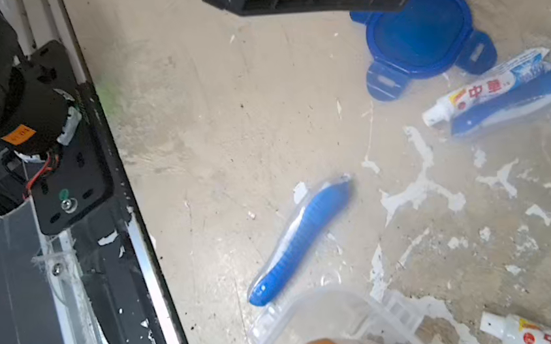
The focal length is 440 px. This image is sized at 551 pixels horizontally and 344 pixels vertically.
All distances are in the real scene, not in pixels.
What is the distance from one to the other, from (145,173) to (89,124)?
8.5 centimetres

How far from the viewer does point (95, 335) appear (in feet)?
1.237

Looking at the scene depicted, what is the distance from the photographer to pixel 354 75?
0.362 metres

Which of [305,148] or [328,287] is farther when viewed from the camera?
[305,148]

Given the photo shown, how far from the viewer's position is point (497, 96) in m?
0.301

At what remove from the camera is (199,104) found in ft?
1.353

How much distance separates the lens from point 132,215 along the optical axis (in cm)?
40.3

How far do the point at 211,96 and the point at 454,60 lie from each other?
0.215m

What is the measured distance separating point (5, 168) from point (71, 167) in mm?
62

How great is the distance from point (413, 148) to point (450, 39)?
8.9 cm

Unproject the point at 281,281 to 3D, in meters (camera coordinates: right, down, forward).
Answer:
(0.007, 0.072, 0.329)

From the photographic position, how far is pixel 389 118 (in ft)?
1.119

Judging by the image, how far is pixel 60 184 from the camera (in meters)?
0.428

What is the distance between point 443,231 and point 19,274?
1.195ft

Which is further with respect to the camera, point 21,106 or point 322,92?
point 21,106

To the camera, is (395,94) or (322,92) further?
(322,92)

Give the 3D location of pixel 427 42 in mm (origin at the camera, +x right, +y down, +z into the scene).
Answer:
(124, -99, 338)

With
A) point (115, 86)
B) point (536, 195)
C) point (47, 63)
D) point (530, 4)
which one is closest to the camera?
point (536, 195)

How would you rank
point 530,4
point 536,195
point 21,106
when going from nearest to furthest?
point 536,195, point 530,4, point 21,106

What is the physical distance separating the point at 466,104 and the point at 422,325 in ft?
0.481

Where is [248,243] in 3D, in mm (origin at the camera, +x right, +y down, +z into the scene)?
(-19, 51, 356)

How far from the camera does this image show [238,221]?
0.365 m

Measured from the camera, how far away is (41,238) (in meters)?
0.425
